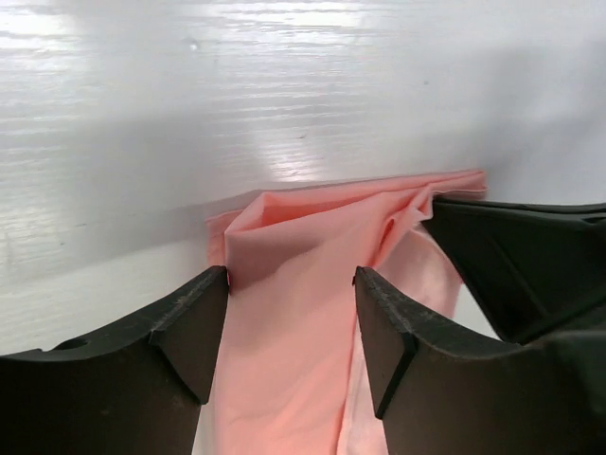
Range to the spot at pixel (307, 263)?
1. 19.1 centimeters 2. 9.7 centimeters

1.

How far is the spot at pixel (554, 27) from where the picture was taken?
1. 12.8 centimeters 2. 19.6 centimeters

2.

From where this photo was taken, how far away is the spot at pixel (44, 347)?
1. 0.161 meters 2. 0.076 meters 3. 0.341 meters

1.

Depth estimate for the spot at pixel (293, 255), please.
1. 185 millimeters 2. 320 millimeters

1.

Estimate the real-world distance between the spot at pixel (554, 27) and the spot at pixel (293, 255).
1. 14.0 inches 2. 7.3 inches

2.

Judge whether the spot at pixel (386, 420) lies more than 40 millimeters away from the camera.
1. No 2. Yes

2.

